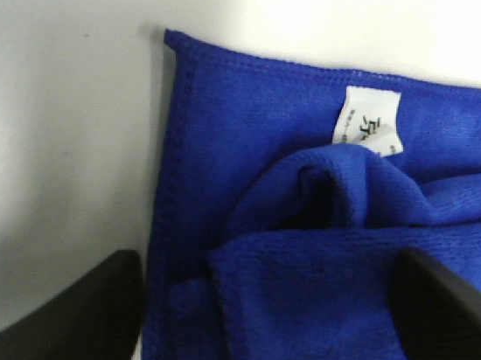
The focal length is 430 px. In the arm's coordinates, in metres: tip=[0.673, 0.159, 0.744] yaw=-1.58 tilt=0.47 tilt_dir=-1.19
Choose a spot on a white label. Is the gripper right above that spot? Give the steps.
White label: pixel (366, 121)
Where the gripper would land: (266, 281)
Gap right in the image: about 0.051 m
Gap up in the image: about 0.042 m
Image right, in the arm's axes = (cos(yaw), sin(yaw)) = (cos(-1.58), sin(-1.58)) = (-0.009, -1.000)
Image up, in the arm's axes = (-sin(yaw), cos(yaw)) = (1.000, -0.009)
Move = gap right * image right + gap up * image up = 0.051 * (-0.009, -1.000) + 0.042 * (1.000, -0.009) = (0.042, -0.051) m
Goal = tip + move = (0.673, 0.159) + (0.042, -0.051) = (0.715, 0.108) m
Length of the move = sqrt(0.042^2 + (-0.051)^2) = 0.066 m
Lined up (within 0.02 m)? 0.066 >= 0.02, so no
